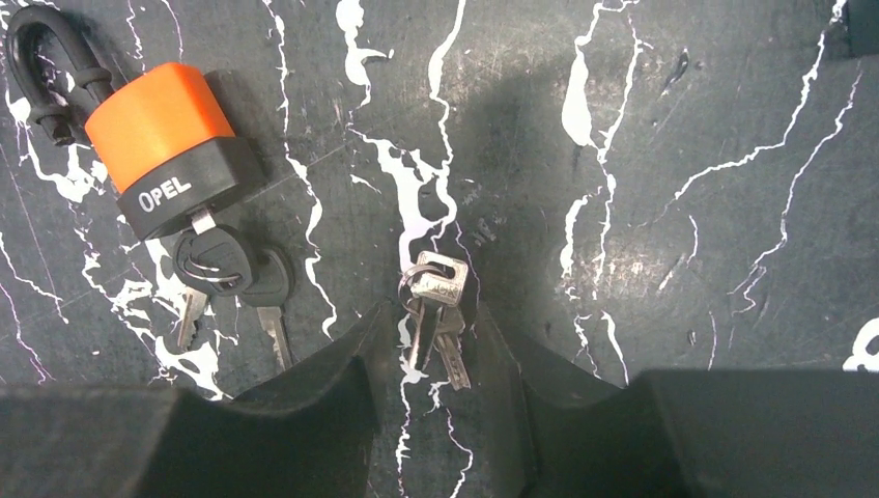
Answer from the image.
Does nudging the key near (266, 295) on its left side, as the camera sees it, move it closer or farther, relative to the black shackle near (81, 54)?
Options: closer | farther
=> farther
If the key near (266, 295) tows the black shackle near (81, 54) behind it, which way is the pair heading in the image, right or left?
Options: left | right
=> right
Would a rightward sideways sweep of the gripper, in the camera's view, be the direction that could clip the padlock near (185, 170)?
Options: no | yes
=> no
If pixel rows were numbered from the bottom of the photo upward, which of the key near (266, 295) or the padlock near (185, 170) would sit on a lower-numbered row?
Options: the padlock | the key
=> the key
